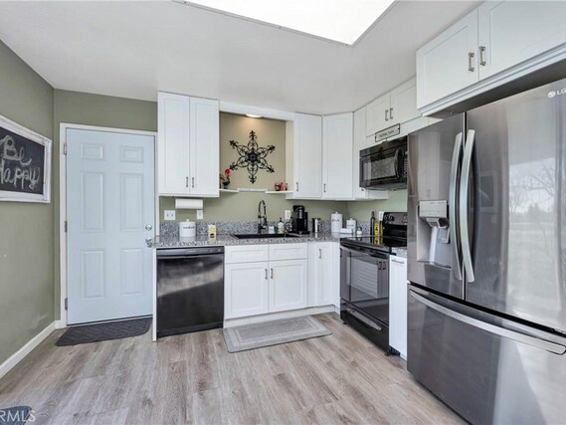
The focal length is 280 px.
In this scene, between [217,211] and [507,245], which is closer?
[507,245]

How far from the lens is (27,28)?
1.87m

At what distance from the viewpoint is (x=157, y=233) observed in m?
3.13

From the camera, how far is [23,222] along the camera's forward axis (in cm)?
229

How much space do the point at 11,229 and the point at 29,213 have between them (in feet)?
0.91

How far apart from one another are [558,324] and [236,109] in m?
3.07

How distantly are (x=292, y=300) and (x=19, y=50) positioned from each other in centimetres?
317

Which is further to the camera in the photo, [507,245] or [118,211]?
[118,211]

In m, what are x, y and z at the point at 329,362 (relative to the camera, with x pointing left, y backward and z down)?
(-0.37, -2.20, 1.20)

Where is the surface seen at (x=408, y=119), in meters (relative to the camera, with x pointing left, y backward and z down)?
(-1.13, -2.47, -0.83)

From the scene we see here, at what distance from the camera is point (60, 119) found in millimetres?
2825

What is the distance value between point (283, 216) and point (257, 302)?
121 cm

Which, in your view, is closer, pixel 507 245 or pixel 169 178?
pixel 507 245

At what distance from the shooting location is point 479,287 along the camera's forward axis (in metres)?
1.42

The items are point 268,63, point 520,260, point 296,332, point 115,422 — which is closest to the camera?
point 520,260

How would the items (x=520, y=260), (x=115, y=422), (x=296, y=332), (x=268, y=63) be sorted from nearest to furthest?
(x=520, y=260) < (x=115, y=422) < (x=268, y=63) < (x=296, y=332)

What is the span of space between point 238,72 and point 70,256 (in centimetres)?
250

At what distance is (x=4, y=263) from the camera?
2.06m

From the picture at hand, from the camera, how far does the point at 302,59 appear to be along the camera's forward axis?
2.17m

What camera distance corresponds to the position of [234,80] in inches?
99.8

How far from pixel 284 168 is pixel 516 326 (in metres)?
2.88

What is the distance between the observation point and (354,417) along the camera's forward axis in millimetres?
1625

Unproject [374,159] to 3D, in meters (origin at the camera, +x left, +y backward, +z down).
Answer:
(-0.94, -2.83, -0.54)
